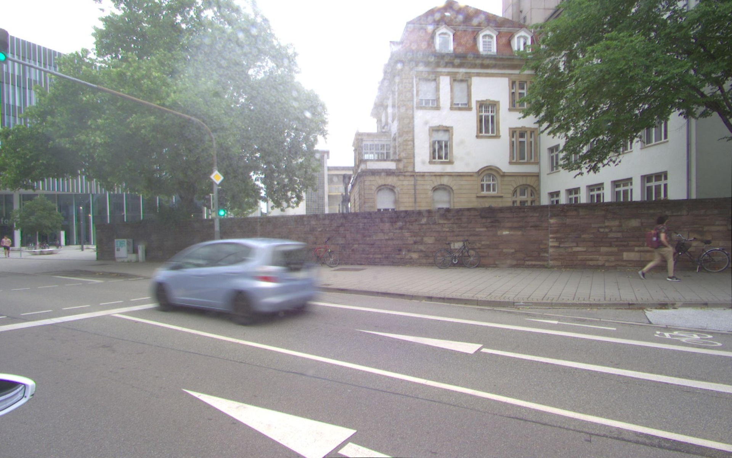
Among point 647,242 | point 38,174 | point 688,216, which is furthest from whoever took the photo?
point 38,174

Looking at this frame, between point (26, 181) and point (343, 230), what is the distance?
50.1ft

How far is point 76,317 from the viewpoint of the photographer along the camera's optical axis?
7.16 metres

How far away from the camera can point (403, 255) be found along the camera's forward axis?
15.7 metres

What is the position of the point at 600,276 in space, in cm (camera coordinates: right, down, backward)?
(730, 121, -1169)

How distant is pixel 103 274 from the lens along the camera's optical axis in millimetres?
16725

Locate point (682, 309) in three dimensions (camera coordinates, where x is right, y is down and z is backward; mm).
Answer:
(6621, 1484, -7844)

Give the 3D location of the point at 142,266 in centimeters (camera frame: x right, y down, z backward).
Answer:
(-1137, 149, -1904)

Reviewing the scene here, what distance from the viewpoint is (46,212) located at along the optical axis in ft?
132

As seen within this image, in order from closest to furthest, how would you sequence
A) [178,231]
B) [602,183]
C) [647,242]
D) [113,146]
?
[647,242] < [113,146] < [178,231] < [602,183]

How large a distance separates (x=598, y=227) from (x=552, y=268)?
199 centimetres

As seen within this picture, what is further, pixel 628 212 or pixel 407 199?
pixel 407 199

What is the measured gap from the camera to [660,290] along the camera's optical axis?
925 centimetres

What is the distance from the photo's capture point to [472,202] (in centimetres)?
3122

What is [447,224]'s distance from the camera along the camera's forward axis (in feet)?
49.0

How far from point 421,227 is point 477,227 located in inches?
86.7

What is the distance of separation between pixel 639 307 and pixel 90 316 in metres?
11.2

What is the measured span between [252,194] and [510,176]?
2097 centimetres

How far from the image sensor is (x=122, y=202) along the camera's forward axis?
6019 cm

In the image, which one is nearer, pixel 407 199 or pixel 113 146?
pixel 113 146

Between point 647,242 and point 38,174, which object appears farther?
point 38,174

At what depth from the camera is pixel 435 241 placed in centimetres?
1513

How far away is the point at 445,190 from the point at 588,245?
18794mm
